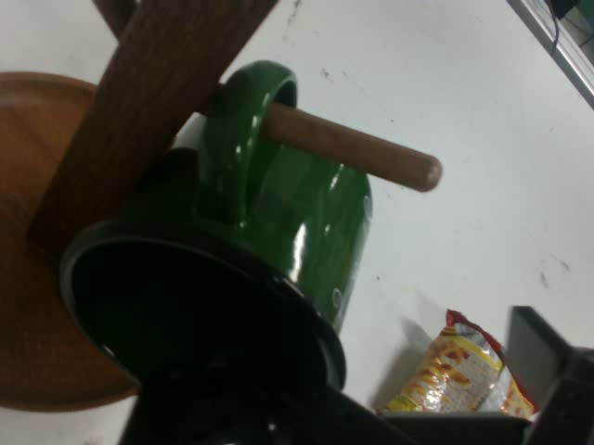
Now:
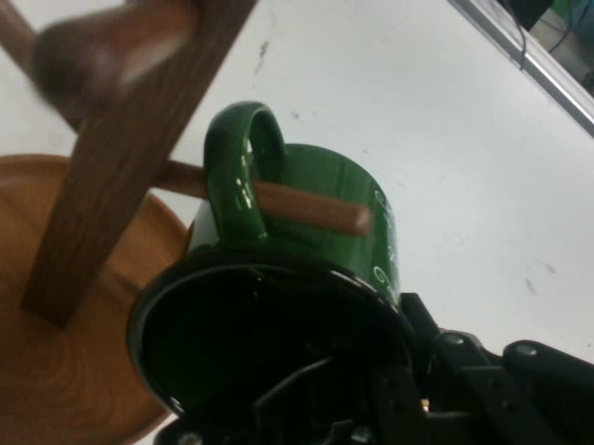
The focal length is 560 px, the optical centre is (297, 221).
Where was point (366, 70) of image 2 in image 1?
[401, 37]
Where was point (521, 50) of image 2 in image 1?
[553, 40]
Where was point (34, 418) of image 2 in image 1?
[29, 355]
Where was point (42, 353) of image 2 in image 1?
[43, 288]
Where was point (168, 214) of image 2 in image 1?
hidden
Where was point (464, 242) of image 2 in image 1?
[483, 227]
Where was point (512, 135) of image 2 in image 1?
[540, 125]
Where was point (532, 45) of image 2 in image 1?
[564, 38]
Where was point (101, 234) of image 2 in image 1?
[130, 160]
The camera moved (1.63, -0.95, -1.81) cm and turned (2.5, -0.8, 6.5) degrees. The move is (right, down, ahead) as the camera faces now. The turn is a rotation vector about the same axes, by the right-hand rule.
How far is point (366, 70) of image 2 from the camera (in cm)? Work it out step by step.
In image 1: (401, 37)
Lens distortion: small
With the camera's turn undone = (401, 37) rotated by (-2.5, 0.8, -6.5) degrees = (388, 52)
Disparity in x = 388 - 366 = 22 px
Pixels from centre = 388 - 297 = 91 px
Depth = (focal length · move right - pixels from centre · move ahead) / disparity = (560 · 1.63 - 91 · (-1.81)) / 22 = (912.8 - (-164.71)) / 22 = 1077.51 / 22 = 49.0 cm
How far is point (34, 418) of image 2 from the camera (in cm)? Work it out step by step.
In image 1: (29, 355)
Lens distortion: small
With the camera's turn undone = (29, 355) rotated by (-2.5, 0.8, -6.5) degrees = (54, 410)
Disparity in x = 54 - 34 = 20 px
Pixels from centre = 54 - 297 = -243 px
Depth = (focal length · move right - pixels from centre · move ahead) / disparity = (560 · 1.63 - (-243) · (-1.81)) / 20 = (912.8 - 439.83) / 20 = 472.97 / 20 = 23.6 cm
